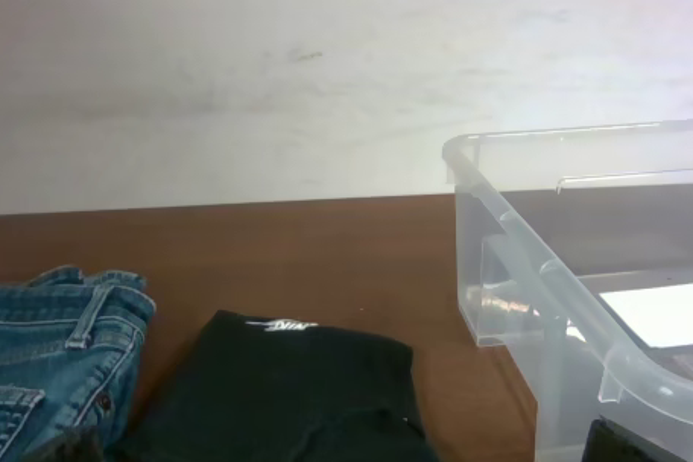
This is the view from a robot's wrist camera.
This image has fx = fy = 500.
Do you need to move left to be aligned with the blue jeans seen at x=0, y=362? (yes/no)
Yes
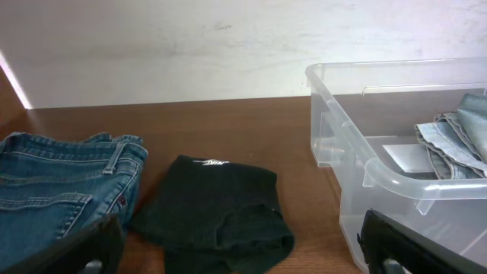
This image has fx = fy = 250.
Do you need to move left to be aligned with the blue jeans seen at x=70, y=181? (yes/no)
Yes
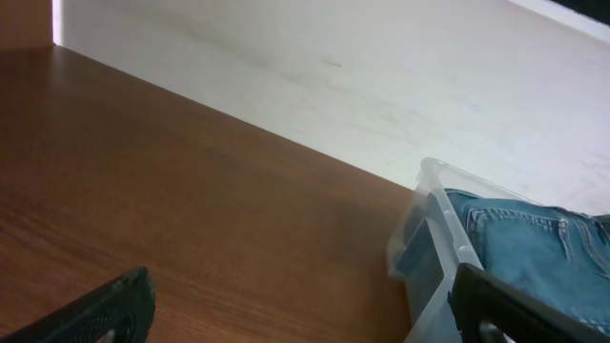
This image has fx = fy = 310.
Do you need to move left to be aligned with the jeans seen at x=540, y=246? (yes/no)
No
